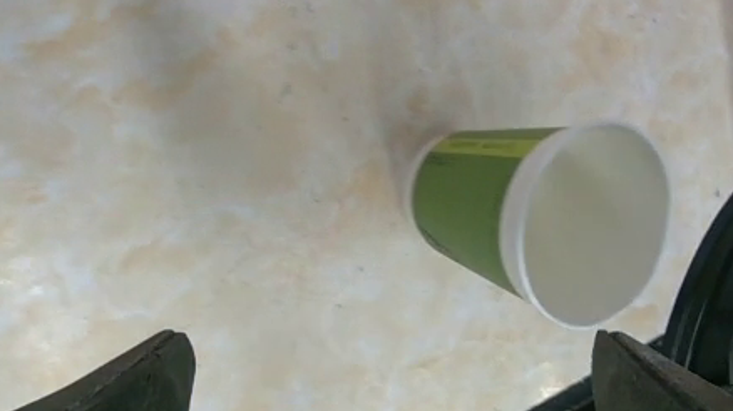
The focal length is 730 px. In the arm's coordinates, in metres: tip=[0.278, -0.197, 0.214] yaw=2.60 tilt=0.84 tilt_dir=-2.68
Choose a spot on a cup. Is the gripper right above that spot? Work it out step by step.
Cup: pixel (558, 241)
Going straight down, the gripper lands at: (156, 226)
Gap right in the image: about 0.168 m
Gap up in the image: about -0.010 m
Image right, in the arm's axes = (cos(yaw), sin(yaw)) = (cos(2.60), sin(2.60)) = (-0.857, 0.516)
Image up, in the arm's axes = (-sin(yaw), cos(yaw)) = (-0.516, -0.857)
Move = gap right * image right + gap up * image up = 0.168 * (-0.857, 0.516) + (-0.010) * (-0.516, -0.857) = (-0.139, 0.095) m
New position = tip + move = (0.278, -0.197) + (-0.139, 0.095) = (0.139, -0.102) m
Distance to move = sqrt((-0.139)^2 + 0.095^2) = 0.168 m
Lined up (within 0.02 m)? 0.168 >= 0.02, so no
